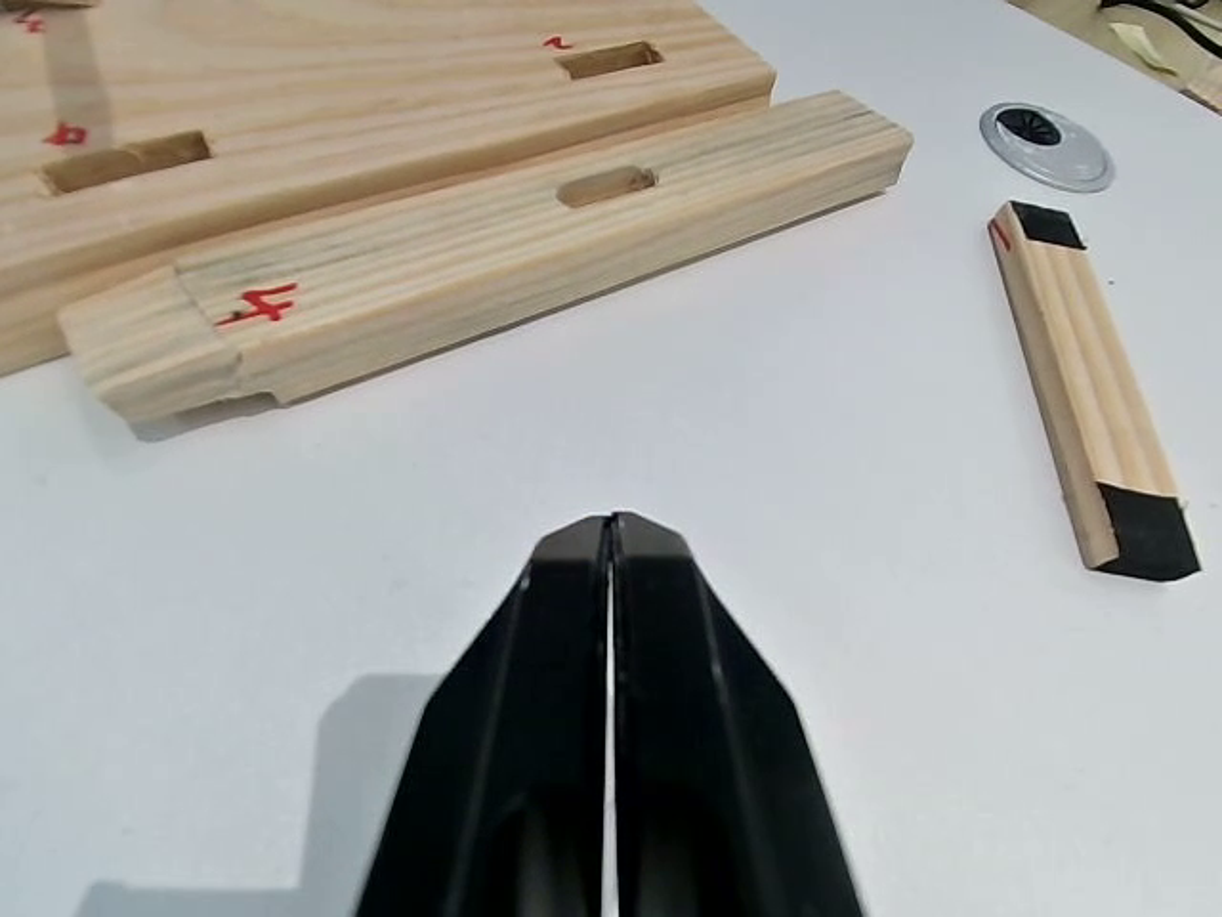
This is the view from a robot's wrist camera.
### The thin pale wooden slat @ 401,281: how wide? (Unit: millimeters) Roughly is fine.
Approx. 37mm

### How long is the thin pale wooden slat @ 401,281 at its longest point? (Unit: millimeters) Roughly is fine.
Approx. 234mm

